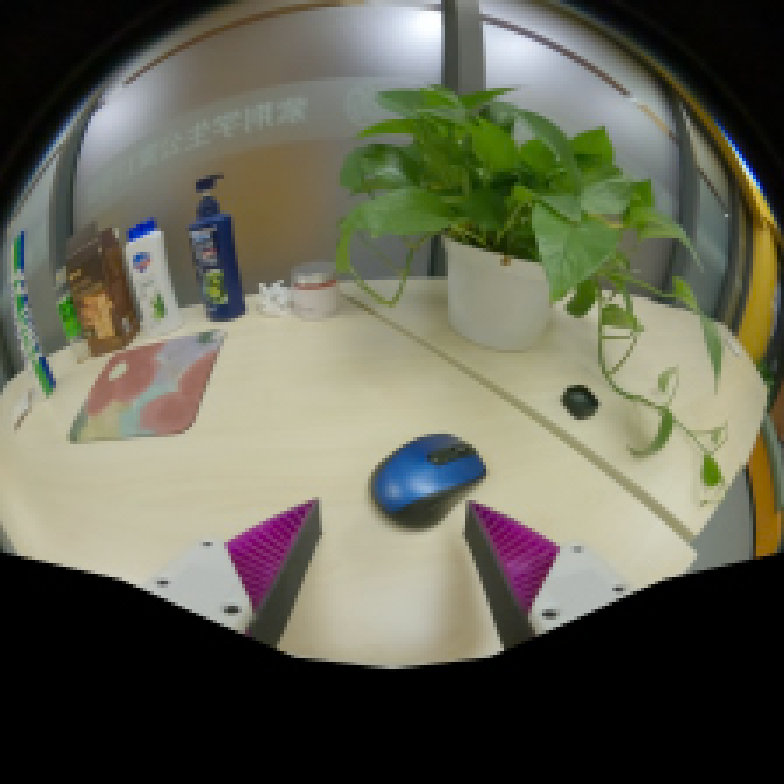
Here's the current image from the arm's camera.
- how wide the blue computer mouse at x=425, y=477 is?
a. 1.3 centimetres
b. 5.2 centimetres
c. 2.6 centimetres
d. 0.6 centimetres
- b
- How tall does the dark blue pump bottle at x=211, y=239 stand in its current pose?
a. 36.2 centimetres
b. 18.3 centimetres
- b
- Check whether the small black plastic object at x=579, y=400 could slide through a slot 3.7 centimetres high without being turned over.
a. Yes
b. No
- a
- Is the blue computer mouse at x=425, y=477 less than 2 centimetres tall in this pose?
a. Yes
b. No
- b
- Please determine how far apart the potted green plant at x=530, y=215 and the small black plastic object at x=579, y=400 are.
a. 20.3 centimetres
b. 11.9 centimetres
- a
